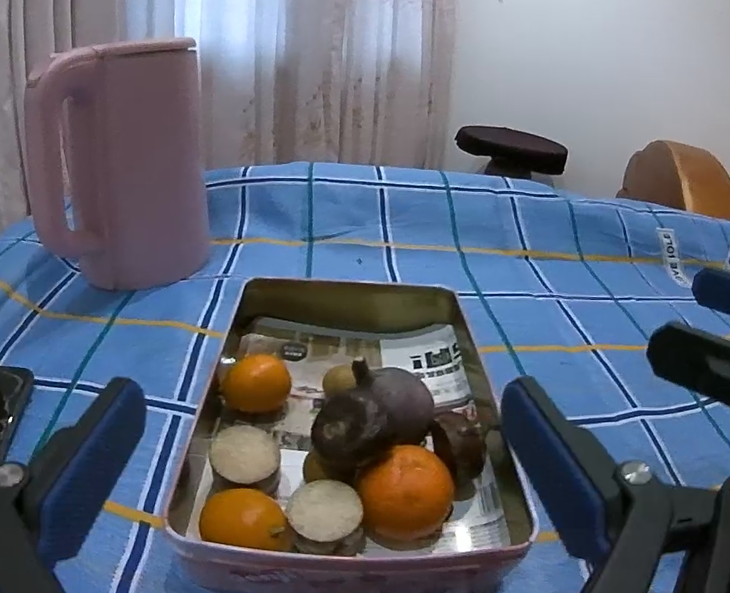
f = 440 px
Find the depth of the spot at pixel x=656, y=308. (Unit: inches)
It's about 15.4 inches away.
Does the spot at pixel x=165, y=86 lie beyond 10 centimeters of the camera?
Yep.
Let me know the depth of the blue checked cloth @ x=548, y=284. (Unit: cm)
Estimated at 41.8 centimeters.
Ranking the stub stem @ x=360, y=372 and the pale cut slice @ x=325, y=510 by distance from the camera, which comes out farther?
The stub stem is further away.
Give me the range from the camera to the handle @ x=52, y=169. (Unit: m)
I'd say 0.241 meters.
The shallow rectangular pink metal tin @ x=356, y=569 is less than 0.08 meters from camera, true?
Nope.
